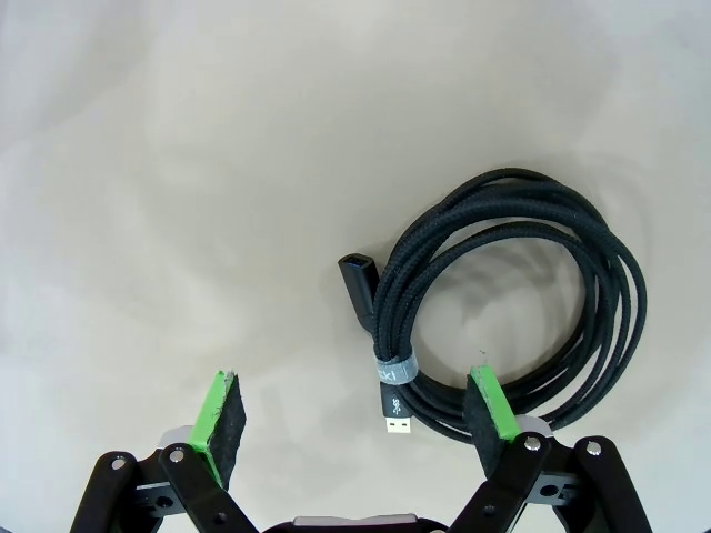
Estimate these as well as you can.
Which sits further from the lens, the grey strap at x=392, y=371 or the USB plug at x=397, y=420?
That's the USB plug.

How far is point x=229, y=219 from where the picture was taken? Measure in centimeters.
I'd say 16.6 cm.

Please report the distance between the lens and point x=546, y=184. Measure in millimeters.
The depth is 151 mm.

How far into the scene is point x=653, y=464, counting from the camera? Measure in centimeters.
Estimated at 22.2 cm.

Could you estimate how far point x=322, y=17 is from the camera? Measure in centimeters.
Somewhere near 14.2 cm.

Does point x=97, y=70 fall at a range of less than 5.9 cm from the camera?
No.

